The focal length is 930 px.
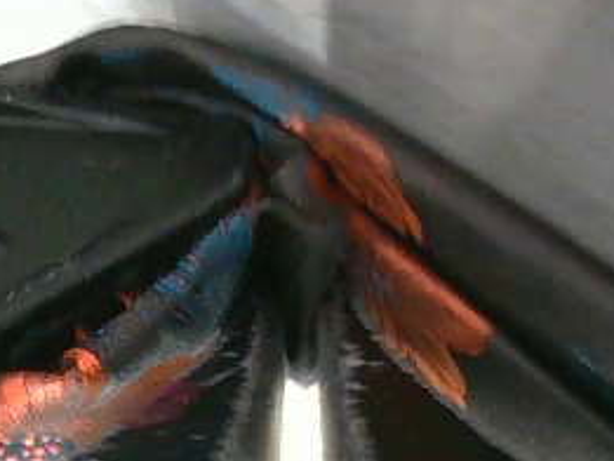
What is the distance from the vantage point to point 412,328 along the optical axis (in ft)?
0.41

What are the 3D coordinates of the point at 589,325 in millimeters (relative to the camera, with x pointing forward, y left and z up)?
(104, -32, -11)

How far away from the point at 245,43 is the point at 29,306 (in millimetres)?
44

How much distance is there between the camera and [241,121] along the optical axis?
128 mm

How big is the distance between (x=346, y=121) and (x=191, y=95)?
2.7cm

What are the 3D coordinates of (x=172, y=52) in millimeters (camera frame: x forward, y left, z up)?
(126, 18, 24)

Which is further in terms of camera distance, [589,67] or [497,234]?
[497,234]

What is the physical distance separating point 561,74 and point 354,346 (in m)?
0.05

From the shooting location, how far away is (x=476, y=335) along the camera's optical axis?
11.7cm

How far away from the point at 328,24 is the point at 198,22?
0.03 metres

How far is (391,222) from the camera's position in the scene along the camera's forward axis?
0.12 meters

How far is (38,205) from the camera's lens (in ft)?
0.39

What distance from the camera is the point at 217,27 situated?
0.414 ft

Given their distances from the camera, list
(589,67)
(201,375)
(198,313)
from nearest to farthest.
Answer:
(589,67), (201,375), (198,313)

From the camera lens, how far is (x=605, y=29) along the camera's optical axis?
0.07m

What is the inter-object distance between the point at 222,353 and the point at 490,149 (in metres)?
0.04

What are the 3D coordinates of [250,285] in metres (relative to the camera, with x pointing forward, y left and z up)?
(0.135, 0.008, -0.008)

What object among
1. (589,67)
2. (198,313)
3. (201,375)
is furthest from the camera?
(198,313)

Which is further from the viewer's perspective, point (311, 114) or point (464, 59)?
point (311, 114)

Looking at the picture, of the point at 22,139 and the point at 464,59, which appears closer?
the point at 464,59

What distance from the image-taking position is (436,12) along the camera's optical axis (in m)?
0.09

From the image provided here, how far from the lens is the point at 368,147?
0.367ft
